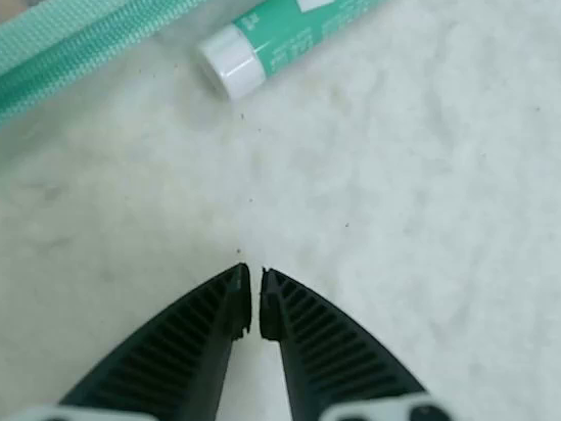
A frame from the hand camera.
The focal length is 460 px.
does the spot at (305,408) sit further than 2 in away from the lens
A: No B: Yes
B
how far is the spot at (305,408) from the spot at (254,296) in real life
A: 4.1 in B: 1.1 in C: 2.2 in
C
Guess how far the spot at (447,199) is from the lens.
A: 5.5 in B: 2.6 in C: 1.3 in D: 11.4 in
A
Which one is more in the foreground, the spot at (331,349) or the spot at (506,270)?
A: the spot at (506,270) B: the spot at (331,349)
B
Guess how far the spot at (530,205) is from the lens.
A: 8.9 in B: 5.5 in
B
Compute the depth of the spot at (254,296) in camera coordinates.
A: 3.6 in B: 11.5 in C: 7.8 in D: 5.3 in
D
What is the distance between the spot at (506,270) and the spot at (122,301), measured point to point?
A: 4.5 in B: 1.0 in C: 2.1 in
A
